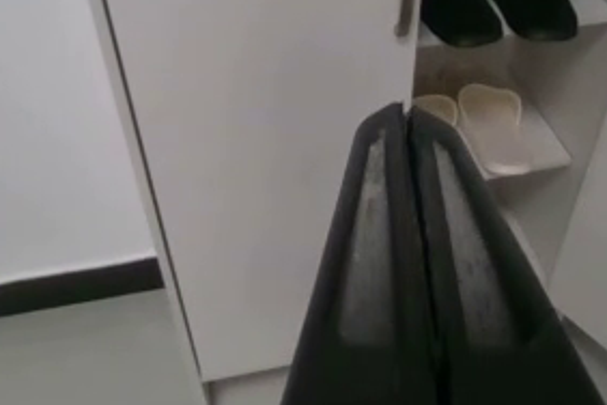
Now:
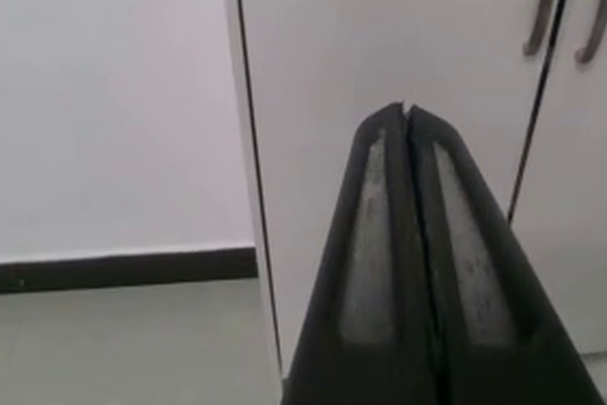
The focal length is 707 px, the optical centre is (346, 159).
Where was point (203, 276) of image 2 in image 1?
[116, 292]
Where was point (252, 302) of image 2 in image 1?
[164, 314]
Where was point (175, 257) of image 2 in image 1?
[84, 275]
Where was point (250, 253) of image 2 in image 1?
[153, 263]
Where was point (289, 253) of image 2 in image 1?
[191, 255]
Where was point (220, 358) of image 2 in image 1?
[141, 372]
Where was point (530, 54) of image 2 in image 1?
[402, 36]
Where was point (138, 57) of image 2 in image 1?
[20, 73]
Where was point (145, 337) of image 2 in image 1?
[60, 360]
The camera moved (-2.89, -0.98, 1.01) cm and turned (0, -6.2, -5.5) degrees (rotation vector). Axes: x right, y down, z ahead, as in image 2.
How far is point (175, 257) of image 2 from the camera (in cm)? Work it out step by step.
Match in image 1: (84, 275)
Lens distortion: small
Without the rotation = (84, 275) rotated by (0, 6.2, 5.5) degrees = (158, 250)
Disparity in x = 158 - 175 = -17 px
Pixels from centre = 158 - 346 = -188 px
Depth = (focal length × move right - pixels from centre × move ahead) / disparity = (707 × (-2.89) - (-188) × 1.01) / (-17) = (-2043.23 - (-189.88)) / (-17) = -1853.35 / (-17) = 109.0 cm
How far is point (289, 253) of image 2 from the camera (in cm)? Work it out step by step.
Match in image 1: (191, 255)
Lens distortion: small
Without the rotation = (191, 255) rotated by (0, 6.2, 5.5) degrees = (261, 242)
Disparity in x = 261 - 289 = -28 px
Pixels from centre = 261 - 346 = -85 px
Depth = (focal length × move right - pixels from centre × move ahead) / disparity = (707 × (-2.89) - (-85) × 1.01) / (-28) = (-2043.23 - (-85.85)) / (-28) = -1957.38 / (-28) = 69.9 cm
